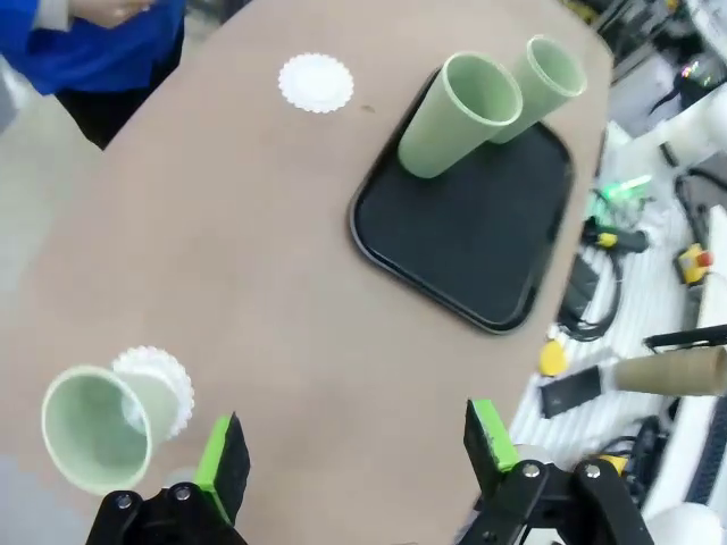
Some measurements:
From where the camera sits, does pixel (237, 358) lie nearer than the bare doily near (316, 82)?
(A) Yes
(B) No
A

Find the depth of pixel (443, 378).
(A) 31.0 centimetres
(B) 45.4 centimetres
B

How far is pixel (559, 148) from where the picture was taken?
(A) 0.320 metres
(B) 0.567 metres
B

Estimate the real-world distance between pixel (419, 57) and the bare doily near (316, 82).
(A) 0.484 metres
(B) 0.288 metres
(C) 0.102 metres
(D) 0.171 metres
D

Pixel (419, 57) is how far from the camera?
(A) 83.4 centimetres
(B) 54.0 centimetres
B

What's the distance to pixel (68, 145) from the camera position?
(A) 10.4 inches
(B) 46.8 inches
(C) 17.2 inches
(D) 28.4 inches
B

